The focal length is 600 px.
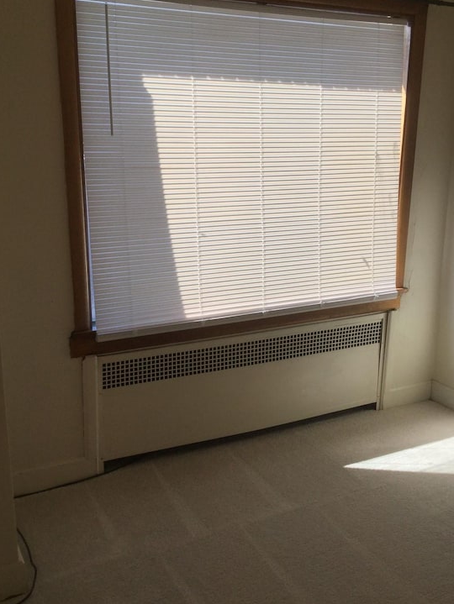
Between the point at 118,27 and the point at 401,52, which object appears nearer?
the point at 118,27

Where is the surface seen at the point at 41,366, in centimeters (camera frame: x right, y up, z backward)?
(-80, -28, -256)

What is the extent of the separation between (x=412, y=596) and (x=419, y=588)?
50 mm

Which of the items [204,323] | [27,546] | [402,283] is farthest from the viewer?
[402,283]

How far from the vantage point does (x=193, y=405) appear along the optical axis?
9.68ft

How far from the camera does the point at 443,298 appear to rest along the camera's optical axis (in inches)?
140

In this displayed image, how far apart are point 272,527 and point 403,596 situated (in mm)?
554

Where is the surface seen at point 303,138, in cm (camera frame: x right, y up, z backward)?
(37, 81, -294)

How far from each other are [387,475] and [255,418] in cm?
71

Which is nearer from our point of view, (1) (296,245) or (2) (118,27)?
(2) (118,27)

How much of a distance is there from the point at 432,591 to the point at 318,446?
106cm

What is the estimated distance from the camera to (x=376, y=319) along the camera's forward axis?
3.38 metres

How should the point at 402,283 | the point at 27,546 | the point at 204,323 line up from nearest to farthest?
the point at 27,546 < the point at 204,323 < the point at 402,283

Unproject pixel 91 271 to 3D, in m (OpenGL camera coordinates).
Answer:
(-0.59, 0.13, -2.58)

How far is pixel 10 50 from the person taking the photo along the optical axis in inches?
88.9

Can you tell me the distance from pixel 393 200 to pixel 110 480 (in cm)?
206

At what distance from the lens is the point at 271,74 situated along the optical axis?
2.79 m

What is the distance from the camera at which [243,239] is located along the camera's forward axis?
113 inches

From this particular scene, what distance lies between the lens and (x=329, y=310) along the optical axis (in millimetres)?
3191

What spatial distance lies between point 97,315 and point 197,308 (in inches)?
19.3

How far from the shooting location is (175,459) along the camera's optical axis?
2.91 metres

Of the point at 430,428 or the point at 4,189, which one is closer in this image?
the point at 4,189

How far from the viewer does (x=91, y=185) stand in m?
2.50
